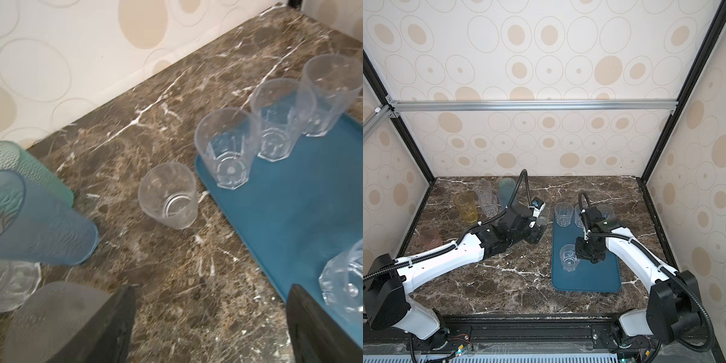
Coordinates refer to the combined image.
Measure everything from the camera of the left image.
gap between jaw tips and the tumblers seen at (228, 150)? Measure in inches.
10.6

